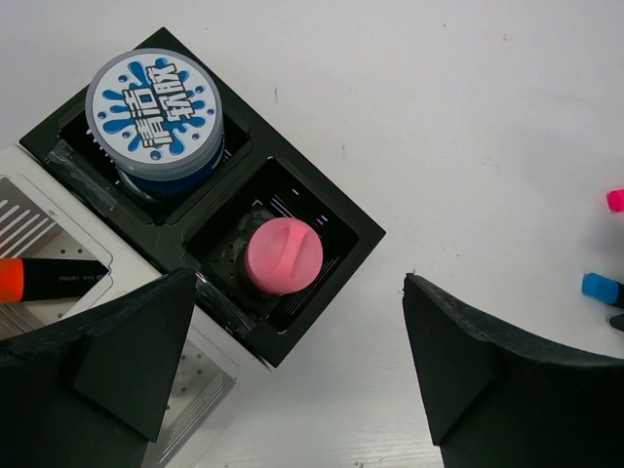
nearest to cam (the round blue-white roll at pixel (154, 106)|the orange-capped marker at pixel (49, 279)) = round blue-white roll
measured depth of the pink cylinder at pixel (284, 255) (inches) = 7.8
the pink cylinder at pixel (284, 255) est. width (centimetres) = 4.2
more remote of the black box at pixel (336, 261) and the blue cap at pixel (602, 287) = blue cap
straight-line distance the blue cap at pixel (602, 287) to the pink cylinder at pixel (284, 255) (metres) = 0.400
